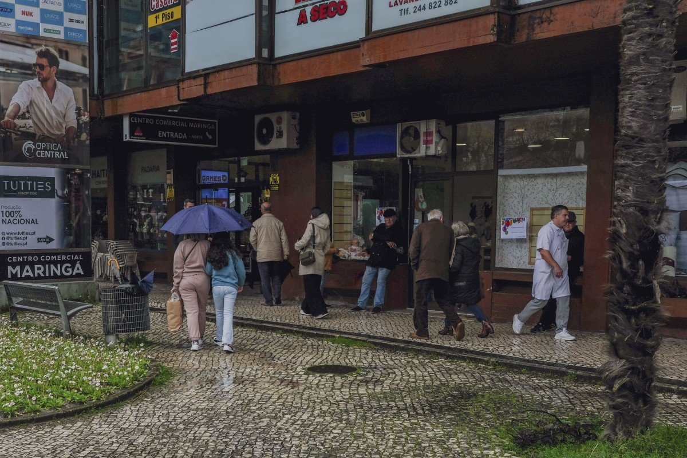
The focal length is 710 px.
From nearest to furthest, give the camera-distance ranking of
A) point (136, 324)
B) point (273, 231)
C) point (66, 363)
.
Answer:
point (66, 363), point (136, 324), point (273, 231)

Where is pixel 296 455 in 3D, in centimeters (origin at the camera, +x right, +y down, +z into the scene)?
(-33, 160, 502)

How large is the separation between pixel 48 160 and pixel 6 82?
1474 millimetres

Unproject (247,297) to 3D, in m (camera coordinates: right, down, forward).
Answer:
(-1.96, 1.40, 14.56)

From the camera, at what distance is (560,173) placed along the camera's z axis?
1069cm

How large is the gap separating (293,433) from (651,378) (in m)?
2.63

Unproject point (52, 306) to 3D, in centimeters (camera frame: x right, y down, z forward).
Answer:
(-387, 103, 950)

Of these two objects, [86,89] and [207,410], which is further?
[86,89]

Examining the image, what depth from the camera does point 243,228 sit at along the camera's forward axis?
8.85 metres

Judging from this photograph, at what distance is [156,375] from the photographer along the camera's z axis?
736 centimetres

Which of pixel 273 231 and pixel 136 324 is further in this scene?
pixel 273 231

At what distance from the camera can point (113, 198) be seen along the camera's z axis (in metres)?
19.0

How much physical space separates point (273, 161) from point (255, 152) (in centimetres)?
83

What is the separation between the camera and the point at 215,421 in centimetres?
590

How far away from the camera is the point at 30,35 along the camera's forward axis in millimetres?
12406

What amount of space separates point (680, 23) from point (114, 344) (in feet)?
24.6

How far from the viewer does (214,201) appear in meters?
16.8

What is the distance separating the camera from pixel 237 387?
7043 mm

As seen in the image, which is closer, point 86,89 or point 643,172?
point 643,172

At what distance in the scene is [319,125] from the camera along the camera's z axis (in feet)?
44.5

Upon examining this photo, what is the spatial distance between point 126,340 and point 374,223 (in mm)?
5438

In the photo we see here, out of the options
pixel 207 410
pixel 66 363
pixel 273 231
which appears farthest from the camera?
pixel 273 231

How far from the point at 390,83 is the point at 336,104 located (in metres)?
2.38
